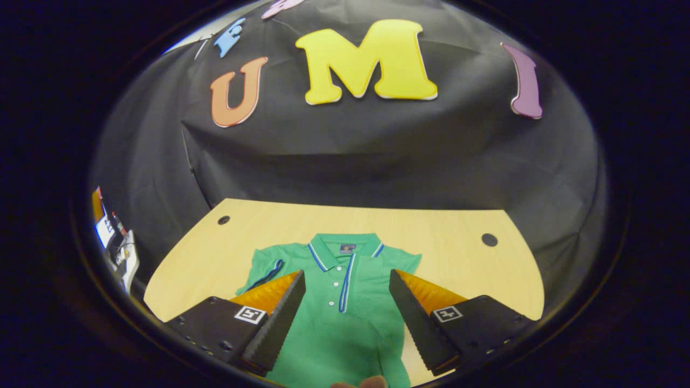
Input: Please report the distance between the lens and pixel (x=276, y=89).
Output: Roughly 389 millimetres.
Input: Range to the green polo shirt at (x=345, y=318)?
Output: Roughly 230 millimetres.
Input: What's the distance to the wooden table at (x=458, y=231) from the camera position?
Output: Roughly 381 millimetres.
